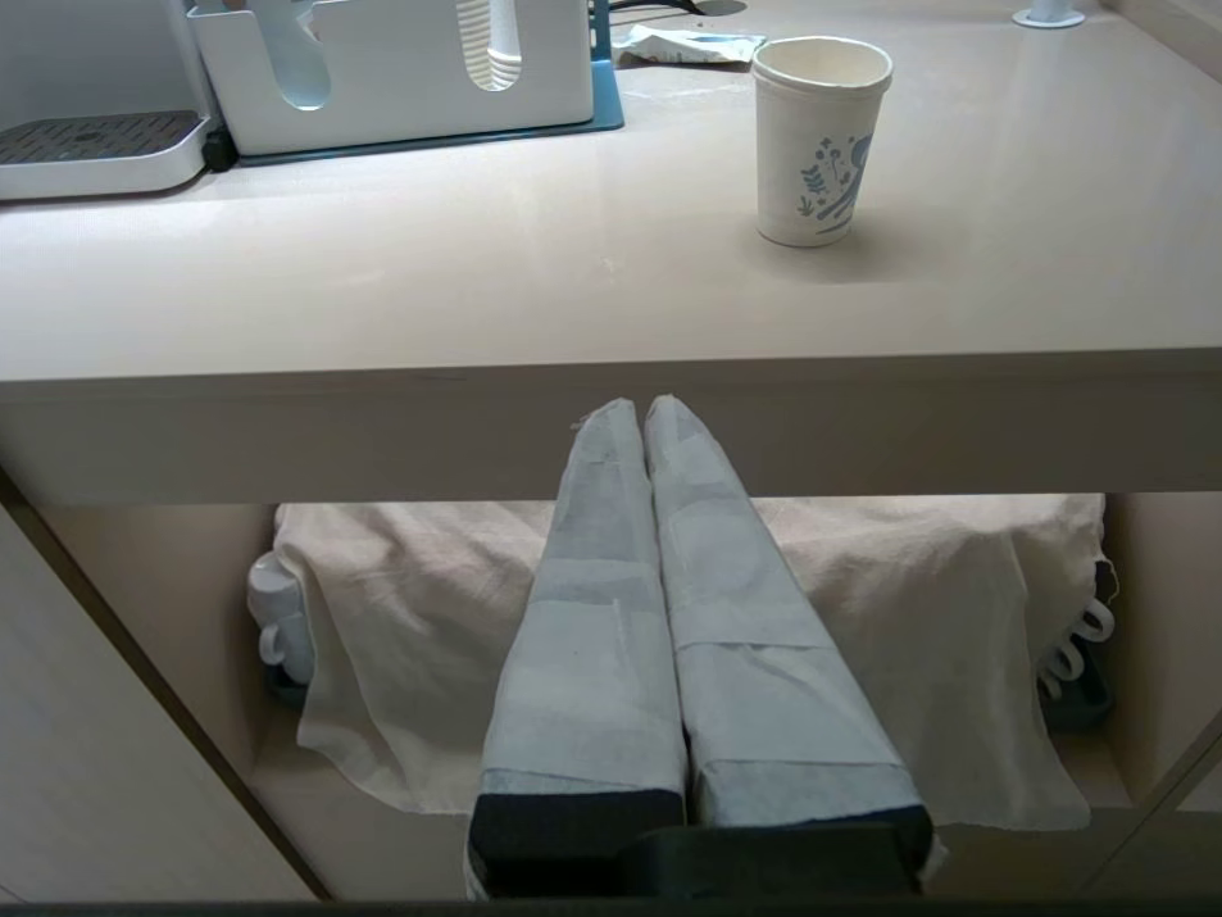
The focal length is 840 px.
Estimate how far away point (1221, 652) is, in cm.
60.3
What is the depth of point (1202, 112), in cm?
56.5
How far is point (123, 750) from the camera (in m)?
0.728
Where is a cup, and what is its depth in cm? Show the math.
Pixel: (817, 139)
Opposite edges: (757, 141), (871, 141)
Size in the image = 871 − 757 = 114 px
Physical size ≈ 5.8 cm
Depth = focal length × physical size ÷ size in the image = 840 × 5.8 ÷ 114 = 42.7 cm
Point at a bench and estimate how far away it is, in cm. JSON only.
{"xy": [262, 282], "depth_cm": 49.9}
